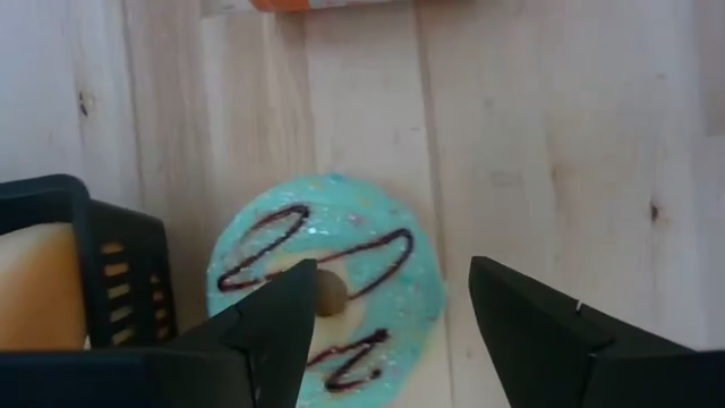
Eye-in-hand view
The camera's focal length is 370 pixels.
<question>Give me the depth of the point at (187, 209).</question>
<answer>160 millimetres</answer>
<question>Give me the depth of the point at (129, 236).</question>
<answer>127 millimetres</answer>
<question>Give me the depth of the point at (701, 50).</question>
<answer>133 millimetres</answer>
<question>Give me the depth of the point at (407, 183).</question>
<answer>147 millimetres</answer>
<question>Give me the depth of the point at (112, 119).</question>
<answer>165 millimetres</answer>
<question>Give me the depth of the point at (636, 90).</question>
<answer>136 millimetres</answer>
